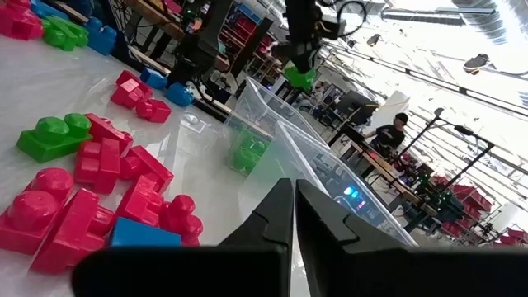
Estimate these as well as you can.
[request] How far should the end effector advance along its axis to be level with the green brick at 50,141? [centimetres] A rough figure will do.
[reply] 17cm.
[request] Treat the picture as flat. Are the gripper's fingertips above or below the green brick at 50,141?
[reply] Below.
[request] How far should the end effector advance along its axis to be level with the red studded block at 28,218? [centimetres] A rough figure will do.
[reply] 7cm.
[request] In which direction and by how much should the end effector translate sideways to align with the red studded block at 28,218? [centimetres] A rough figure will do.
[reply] Left: 18cm.
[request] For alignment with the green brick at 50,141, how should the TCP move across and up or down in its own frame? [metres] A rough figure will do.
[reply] Left: 0.23m; down: 0.04m.
